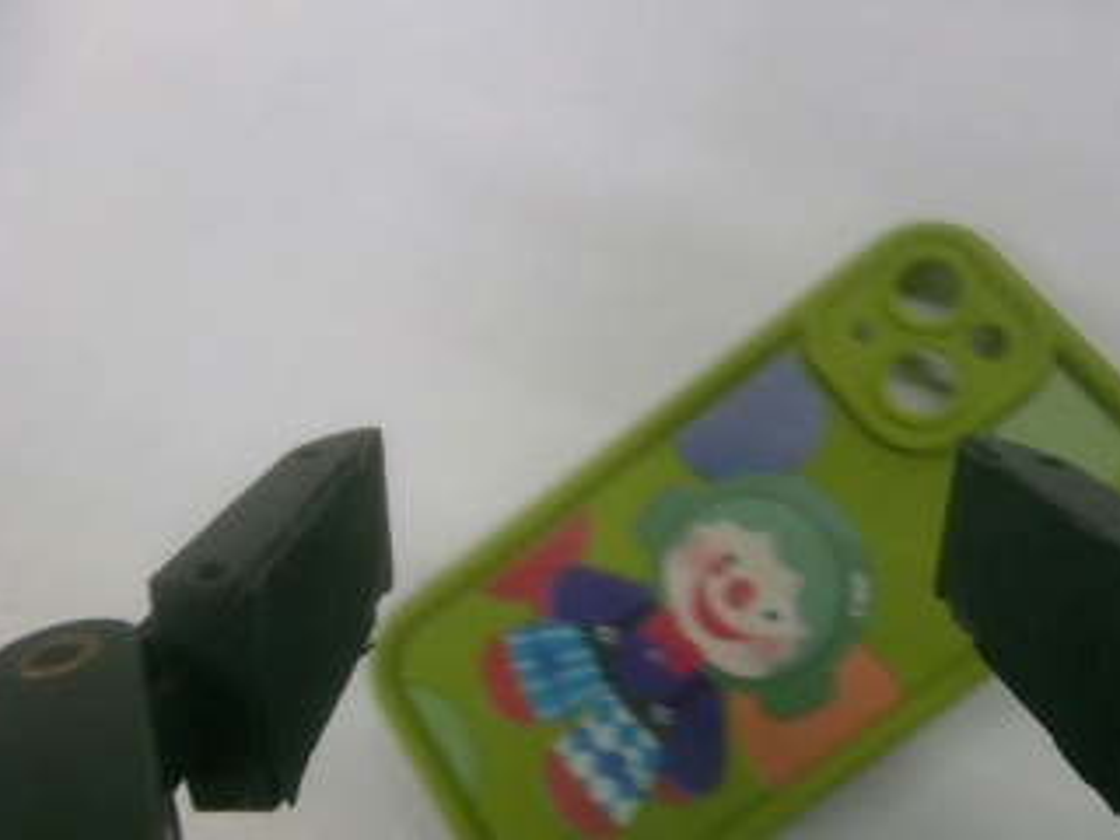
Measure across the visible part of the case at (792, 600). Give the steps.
Physical size: about 7.5 cm
Opposite edges: (652, 418), (900, 739)
Apparent size = sqrt((900 - 652)^2 + (739 - 418)^2) = 406 px
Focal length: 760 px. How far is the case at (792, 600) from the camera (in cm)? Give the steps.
Distance from the camera = focal length * physical size / apparent size = 760 * 7.5 / 406 = 14.0 cm
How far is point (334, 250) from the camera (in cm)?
19.6
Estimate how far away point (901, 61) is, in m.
0.170
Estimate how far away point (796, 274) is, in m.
0.167
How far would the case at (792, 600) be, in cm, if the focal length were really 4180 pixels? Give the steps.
Distance from the camera = focal length * physical size / apparent size = 4180 * 7.5 / 406 = 77.2 cm
